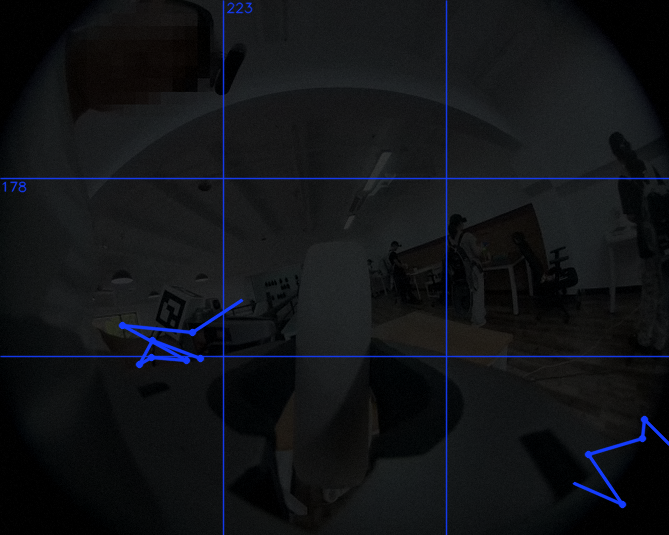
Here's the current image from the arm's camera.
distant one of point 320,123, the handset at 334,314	point 320,123
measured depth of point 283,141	215 centimeters
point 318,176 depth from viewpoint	337 centimeters
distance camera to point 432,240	367 centimeters
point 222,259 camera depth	561 centimeters
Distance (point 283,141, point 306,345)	305 centimeters
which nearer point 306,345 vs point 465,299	point 306,345
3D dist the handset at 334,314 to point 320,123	289 centimeters
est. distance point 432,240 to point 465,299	239 centimeters
